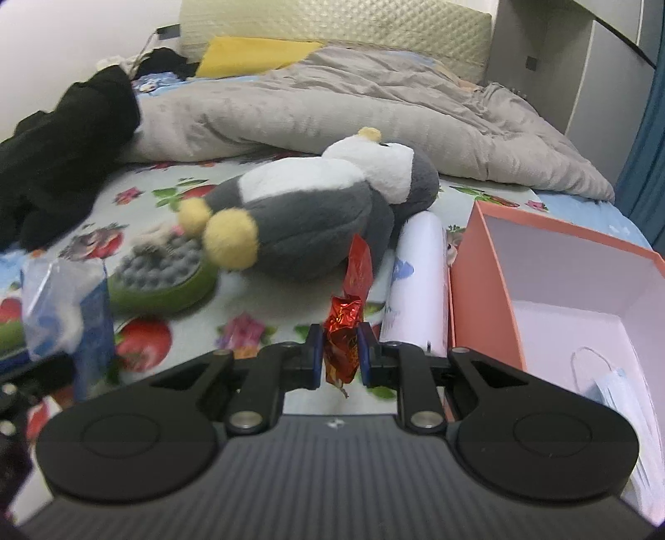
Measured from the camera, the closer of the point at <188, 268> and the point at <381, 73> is the point at <188, 268>.
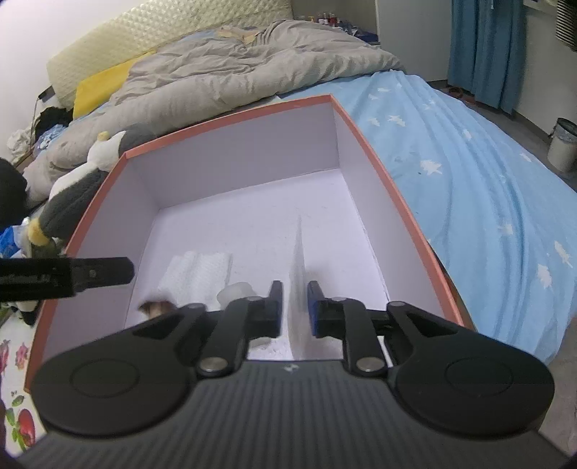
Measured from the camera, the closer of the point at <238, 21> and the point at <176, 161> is the point at <176, 161>.
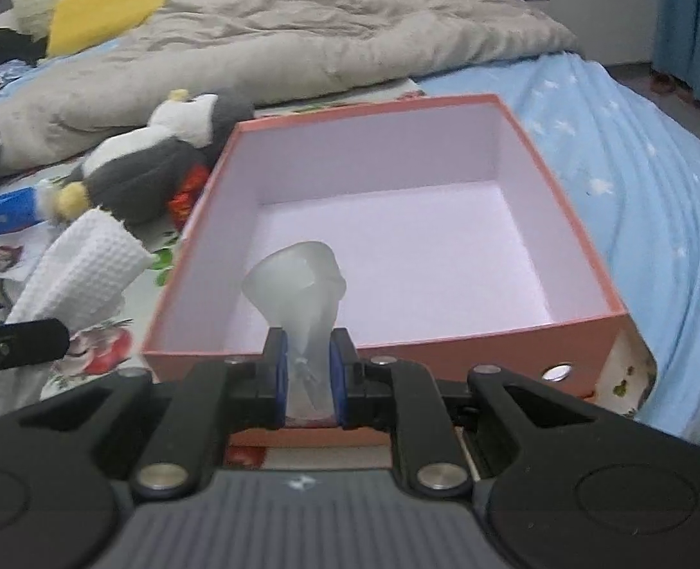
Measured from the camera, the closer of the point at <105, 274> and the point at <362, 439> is the point at <105, 274>.
